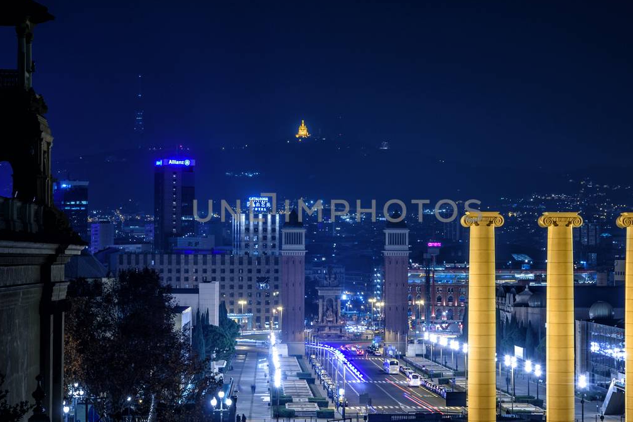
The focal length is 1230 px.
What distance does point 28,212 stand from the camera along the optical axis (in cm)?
3210

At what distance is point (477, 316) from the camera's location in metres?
49.9

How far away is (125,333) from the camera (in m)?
66.2

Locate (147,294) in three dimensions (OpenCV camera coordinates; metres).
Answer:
(-10.62, 5.24, 77.13)

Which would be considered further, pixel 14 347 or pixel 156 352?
pixel 156 352

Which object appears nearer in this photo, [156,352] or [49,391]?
[49,391]

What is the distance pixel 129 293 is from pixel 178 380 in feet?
37.6

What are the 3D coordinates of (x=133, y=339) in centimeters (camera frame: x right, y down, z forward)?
(-991, 697, 6656)

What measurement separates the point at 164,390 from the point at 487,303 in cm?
2444

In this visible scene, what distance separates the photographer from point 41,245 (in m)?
32.2

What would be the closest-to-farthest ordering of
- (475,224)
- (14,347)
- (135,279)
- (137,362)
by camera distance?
1. (14,347)
2. (475,224)
3. (137,362)
4. (135,279)

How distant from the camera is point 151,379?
6492 cm

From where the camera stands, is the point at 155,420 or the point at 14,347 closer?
the point at 14,347

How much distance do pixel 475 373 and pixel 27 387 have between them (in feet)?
75.3

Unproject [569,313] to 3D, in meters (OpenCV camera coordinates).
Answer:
(10.21, 4.14, 49.36)

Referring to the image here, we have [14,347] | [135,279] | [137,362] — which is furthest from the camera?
[135,279]

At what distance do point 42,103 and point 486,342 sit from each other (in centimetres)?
2261

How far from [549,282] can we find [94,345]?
25.4 metres

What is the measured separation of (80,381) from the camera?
64.2 m

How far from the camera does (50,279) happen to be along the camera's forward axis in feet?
112

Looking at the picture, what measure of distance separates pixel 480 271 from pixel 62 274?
19.6m

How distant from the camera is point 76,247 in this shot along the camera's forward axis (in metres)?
36.4

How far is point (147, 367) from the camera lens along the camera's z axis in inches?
2541
